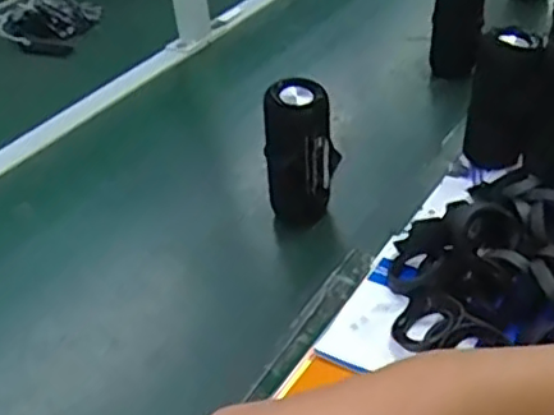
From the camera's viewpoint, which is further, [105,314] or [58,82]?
[58,82]

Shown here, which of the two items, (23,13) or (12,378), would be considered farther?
(23,13)

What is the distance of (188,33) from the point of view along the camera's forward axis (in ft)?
4.199

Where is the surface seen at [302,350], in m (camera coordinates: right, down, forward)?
(0.022, 0.124, 0.642)

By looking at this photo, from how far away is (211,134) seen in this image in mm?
1149

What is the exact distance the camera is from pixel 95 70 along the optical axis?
53.53 inches

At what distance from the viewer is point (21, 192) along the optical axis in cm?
91.4

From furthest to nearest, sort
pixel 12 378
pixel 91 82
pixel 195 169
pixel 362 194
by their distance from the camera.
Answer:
1. pixel 91 82
2. pixel 195 169
3. pixel 362 194
4. pixel 12 378

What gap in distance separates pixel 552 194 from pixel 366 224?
0.238m

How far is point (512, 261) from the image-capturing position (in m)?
0.617

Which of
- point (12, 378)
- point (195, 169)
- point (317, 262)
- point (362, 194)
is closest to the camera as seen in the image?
point (12, 378)

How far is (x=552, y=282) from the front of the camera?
1.929 feet

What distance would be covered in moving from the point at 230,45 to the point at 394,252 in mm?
728

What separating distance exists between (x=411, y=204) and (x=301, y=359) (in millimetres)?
274

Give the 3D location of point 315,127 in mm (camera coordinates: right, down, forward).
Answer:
(38, -81, 750)

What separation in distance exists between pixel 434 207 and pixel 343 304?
0.543 feet

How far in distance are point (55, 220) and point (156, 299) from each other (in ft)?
0.747

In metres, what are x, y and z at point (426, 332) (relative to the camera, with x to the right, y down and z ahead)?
(0.126, 0.105, 0.621)

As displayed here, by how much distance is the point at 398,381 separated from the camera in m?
0.317

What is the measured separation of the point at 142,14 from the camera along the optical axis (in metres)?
1.733

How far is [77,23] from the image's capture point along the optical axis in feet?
4.602

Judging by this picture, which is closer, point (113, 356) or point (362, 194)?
point (113, 356)

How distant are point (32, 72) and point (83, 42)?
4.65 inches
